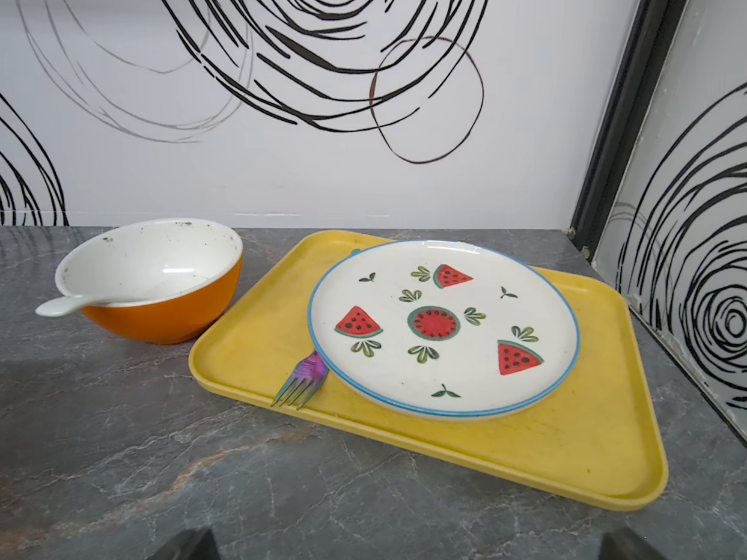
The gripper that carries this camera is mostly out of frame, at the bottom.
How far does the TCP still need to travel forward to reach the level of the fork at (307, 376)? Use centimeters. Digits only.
16.8

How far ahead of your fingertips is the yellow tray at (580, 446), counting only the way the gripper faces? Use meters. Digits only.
0.127

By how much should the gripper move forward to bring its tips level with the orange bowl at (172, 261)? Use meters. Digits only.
0.255

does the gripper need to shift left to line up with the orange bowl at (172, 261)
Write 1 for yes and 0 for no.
1

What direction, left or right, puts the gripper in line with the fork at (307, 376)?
left

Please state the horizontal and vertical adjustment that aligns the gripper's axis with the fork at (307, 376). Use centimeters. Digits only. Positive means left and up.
(6.9, -6.8)

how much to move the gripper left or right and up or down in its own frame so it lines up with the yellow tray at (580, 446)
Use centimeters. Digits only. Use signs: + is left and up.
(-10.5, -8.7)

